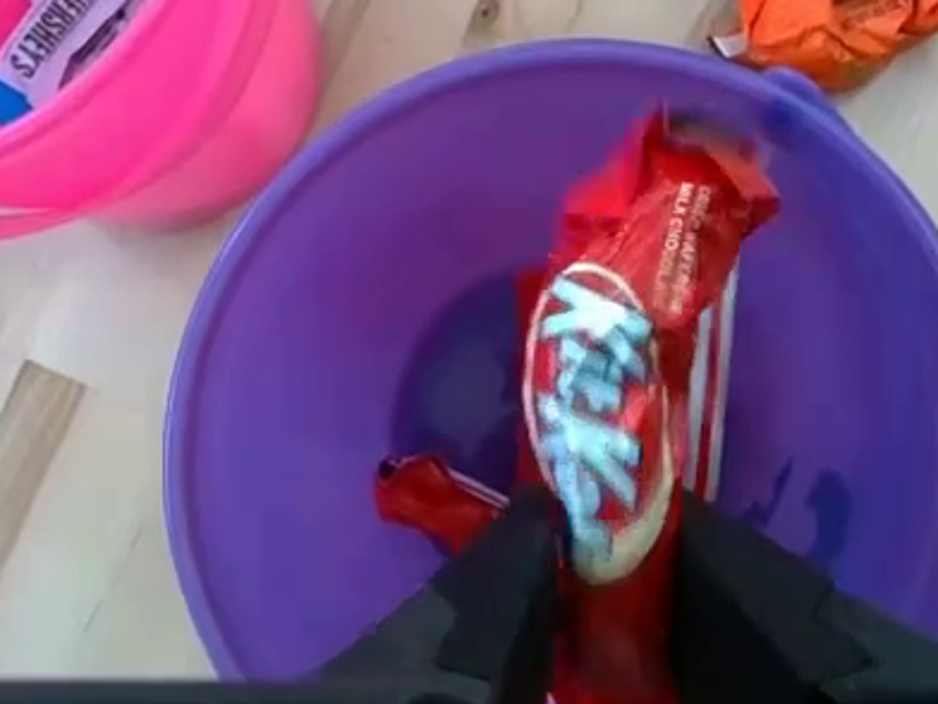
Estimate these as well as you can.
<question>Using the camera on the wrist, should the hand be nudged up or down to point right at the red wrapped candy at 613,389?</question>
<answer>up</answer>
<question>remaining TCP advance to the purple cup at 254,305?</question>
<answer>approximately 4.0 cm</answer>
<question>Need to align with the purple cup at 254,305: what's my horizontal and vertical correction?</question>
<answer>left by 6.1 cm, up by 2.1 cm</answer>
